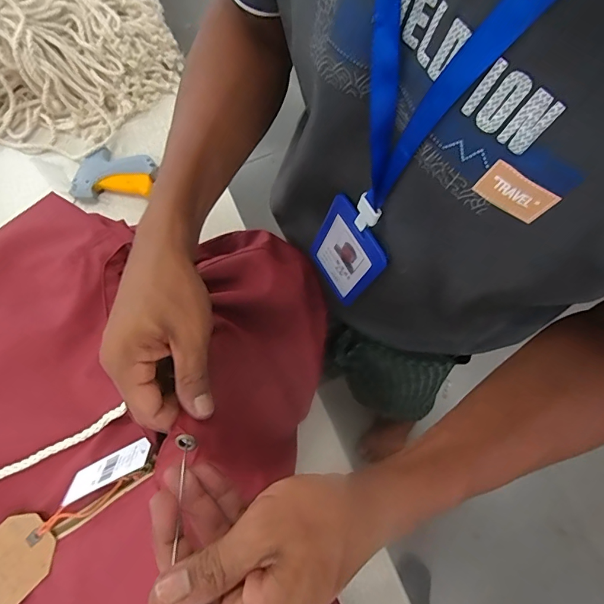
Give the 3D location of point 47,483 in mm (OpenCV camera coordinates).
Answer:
(-216, 154, 351)

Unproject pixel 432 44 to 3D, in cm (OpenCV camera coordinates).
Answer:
(5.6, -11.1, 17.7)

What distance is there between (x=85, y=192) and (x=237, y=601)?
23.64 inches

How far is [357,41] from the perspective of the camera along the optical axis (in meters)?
0.201

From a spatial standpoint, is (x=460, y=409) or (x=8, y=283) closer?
(x=460, y=409)

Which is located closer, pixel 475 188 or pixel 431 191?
pixel 475 188

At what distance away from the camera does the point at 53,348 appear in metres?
0.391

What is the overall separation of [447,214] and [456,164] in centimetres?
3.6

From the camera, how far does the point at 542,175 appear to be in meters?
0.182

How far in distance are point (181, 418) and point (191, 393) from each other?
0.73 inches

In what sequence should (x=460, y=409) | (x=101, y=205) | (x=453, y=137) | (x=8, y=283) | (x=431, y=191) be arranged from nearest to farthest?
(x=453, y=137)
(x=431, y=191)
(x=460, y=409)
(x=8, y=283)
(x=101, y=205)

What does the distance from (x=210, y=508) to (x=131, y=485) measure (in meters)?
0.106

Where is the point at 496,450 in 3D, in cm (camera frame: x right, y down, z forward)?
(11.3, 8.7, 23.9)

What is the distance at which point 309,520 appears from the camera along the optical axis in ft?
0.676

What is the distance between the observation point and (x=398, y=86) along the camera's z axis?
205 millimetres

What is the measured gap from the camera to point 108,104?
2.197ft

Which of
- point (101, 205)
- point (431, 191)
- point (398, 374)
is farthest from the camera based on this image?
point (101, 205)

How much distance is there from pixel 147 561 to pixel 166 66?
708 millimetres

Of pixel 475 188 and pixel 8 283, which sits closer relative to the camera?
pixel 475 188

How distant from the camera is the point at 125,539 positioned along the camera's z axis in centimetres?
30.8

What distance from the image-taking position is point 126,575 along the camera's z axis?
0.993ft

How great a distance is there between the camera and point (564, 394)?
0.815 ft

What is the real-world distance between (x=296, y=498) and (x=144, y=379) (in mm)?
122
